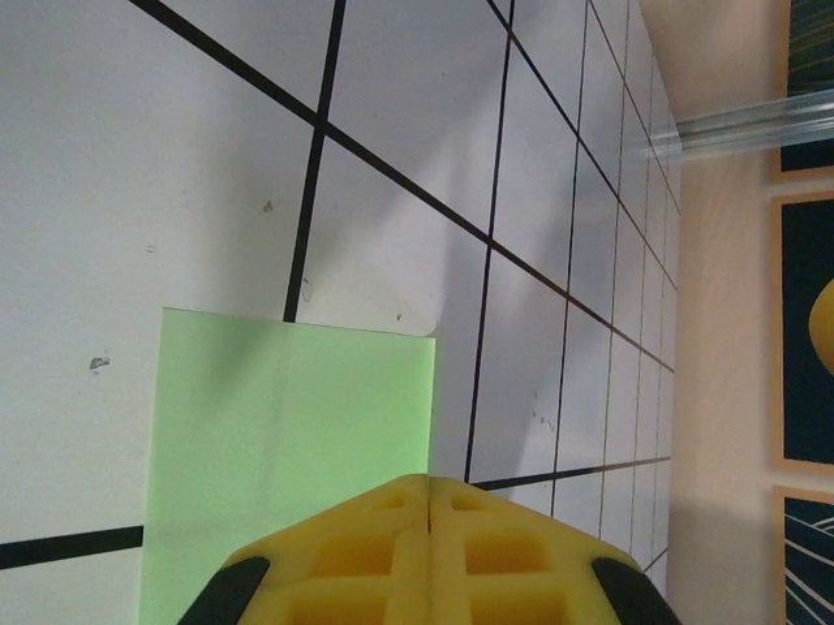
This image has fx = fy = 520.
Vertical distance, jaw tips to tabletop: 4.5cm
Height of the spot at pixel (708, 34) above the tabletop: 4.3cm
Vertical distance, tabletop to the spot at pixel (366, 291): 0.0cm
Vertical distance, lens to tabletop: 9.8cm
